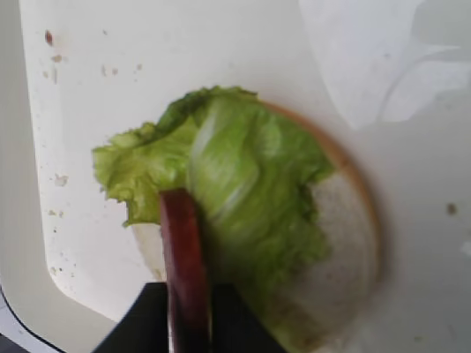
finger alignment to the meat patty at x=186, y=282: 0.001 m left, 0.018 m up
